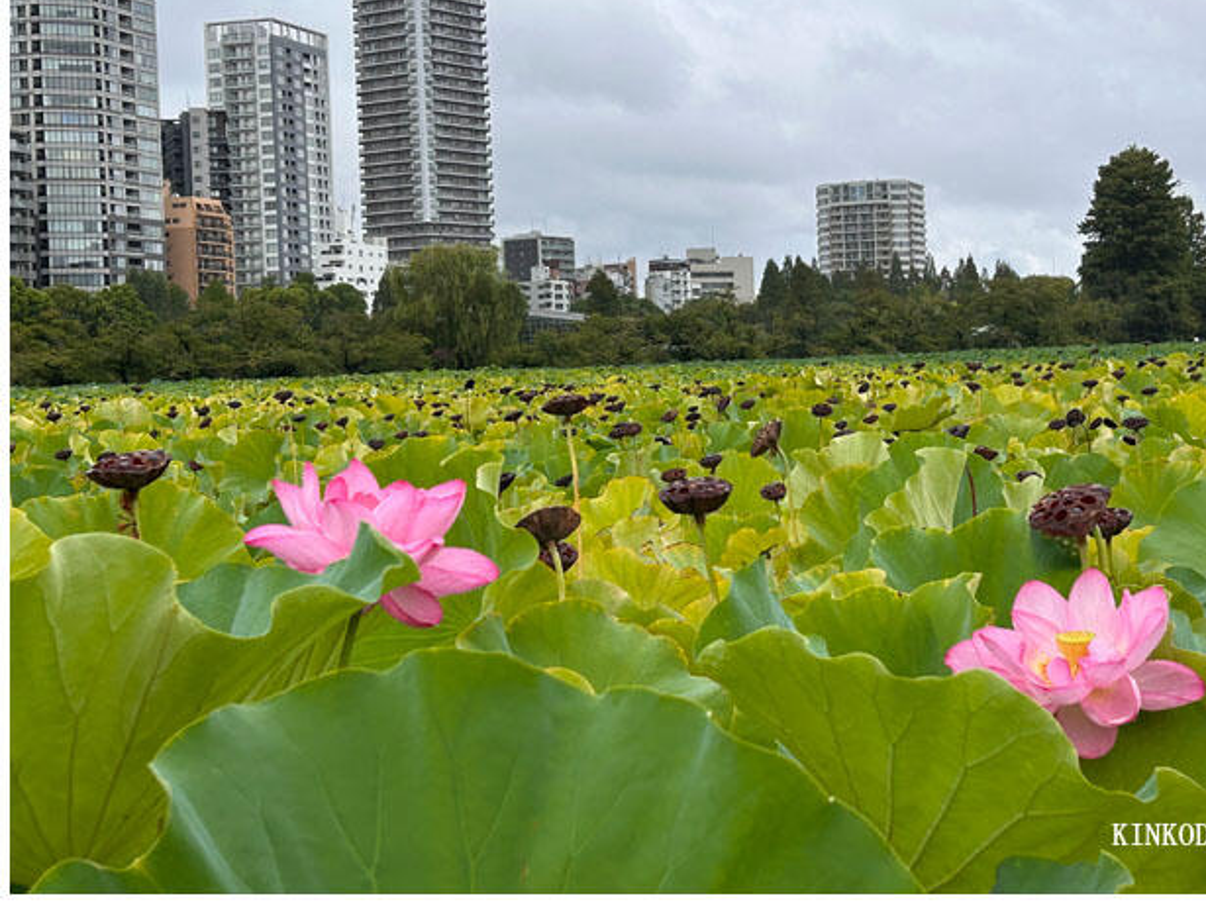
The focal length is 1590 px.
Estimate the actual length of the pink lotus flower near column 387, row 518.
~7.5 inches.
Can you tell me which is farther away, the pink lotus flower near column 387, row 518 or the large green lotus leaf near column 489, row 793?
The pink lotus flower.
